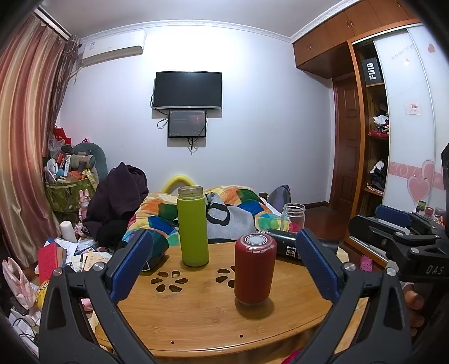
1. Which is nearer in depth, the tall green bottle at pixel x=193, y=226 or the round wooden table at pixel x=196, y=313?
round wooden table
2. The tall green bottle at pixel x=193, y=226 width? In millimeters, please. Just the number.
60
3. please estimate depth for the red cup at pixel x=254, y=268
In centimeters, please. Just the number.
21
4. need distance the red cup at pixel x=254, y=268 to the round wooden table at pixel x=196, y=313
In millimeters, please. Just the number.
132
